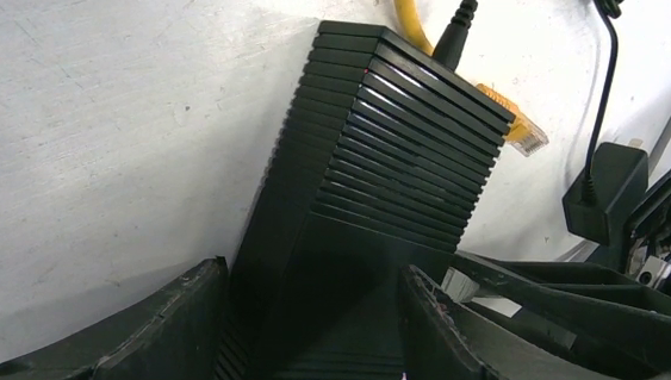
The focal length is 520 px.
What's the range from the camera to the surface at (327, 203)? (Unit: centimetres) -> 13.5
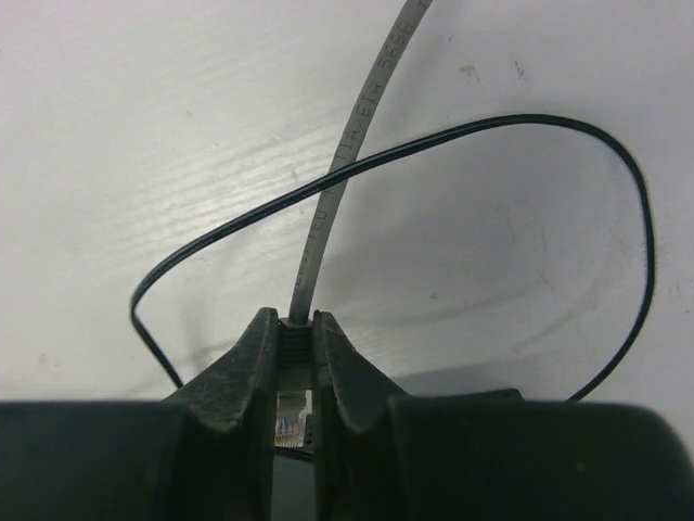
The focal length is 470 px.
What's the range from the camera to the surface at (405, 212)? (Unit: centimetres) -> 17.4
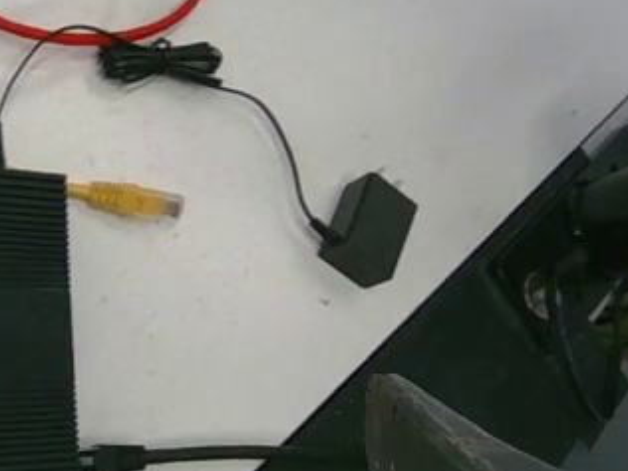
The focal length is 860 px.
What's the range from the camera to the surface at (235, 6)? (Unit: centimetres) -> 47.3
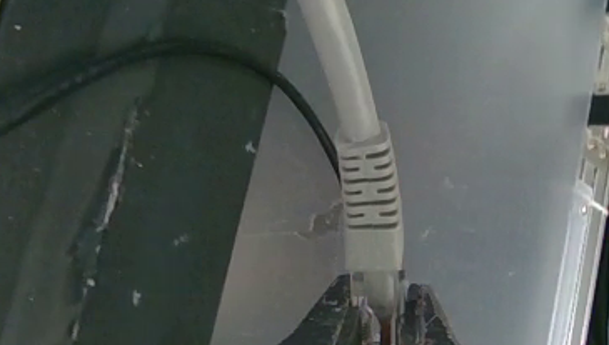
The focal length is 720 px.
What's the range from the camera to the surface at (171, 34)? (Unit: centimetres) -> 34.1
